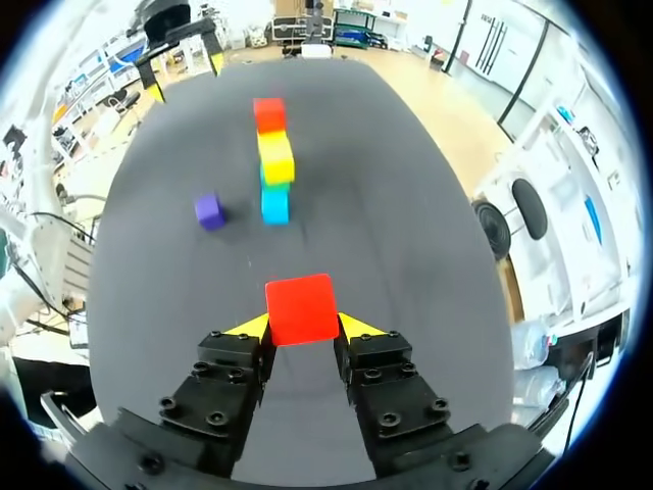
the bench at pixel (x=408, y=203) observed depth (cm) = 29.1
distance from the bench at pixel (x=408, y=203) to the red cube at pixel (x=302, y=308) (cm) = 25.6
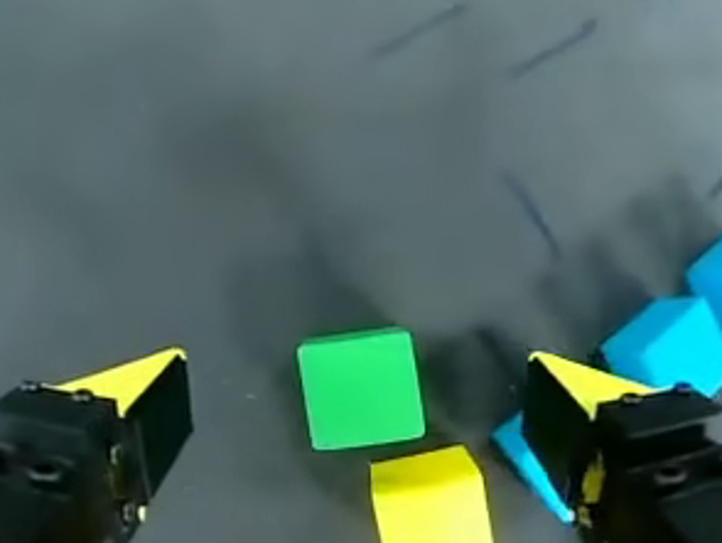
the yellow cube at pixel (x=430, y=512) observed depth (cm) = 13.2
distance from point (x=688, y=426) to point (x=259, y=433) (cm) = 12.7
